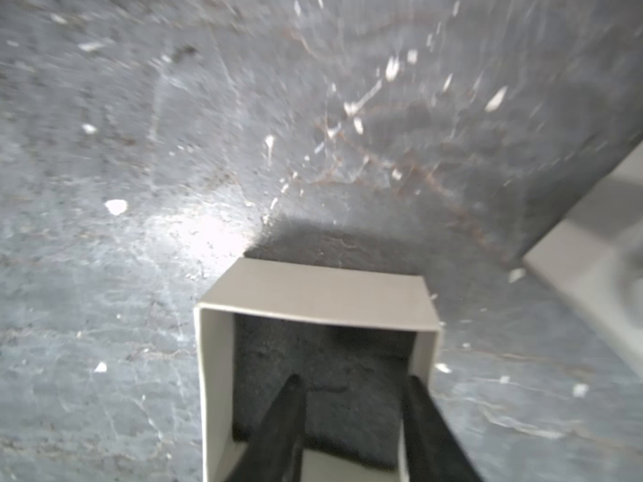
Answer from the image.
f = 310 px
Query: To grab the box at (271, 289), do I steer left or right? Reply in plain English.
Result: The box at (271, 289)? left.
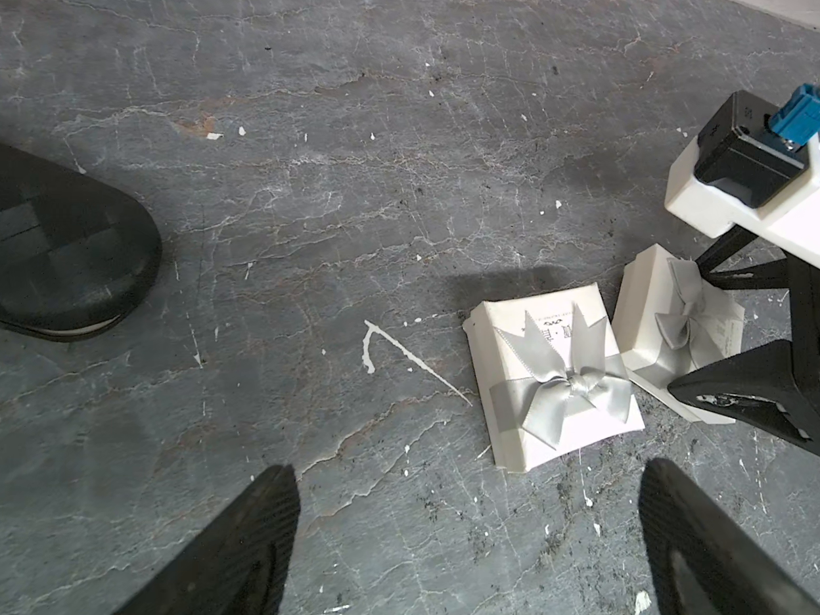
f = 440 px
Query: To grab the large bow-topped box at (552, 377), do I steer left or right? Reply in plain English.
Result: The large bow-topped box at (552, 377)? right.
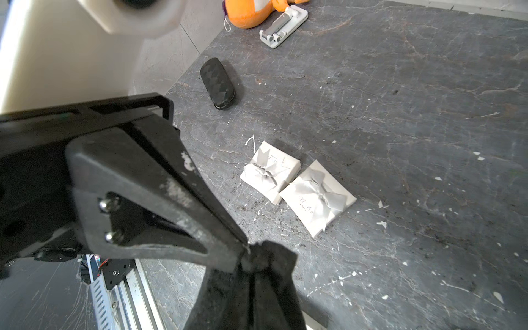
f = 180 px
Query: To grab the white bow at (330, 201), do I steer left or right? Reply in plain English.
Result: The white bow at (330, 201)? right.
